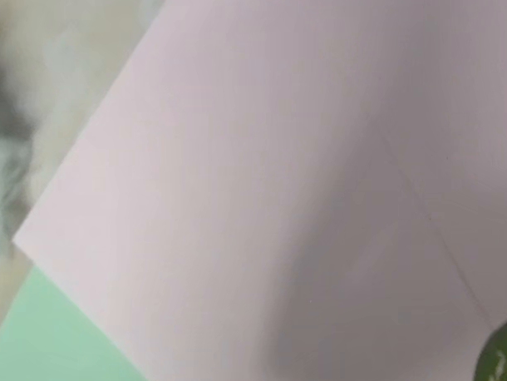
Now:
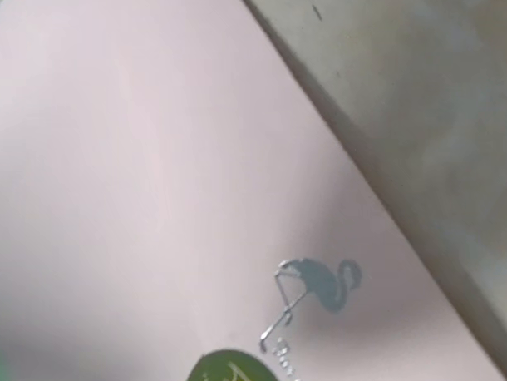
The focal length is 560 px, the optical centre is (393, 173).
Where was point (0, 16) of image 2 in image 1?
[122, 126]
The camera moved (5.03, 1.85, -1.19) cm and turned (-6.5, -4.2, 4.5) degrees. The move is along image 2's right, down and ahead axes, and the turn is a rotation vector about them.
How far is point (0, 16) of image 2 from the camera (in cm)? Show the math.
In image 1: (122, 126)
Lens distortion: small, but non-square pixels can throw off triangulation
Depth by eye ~ 15.4 cm
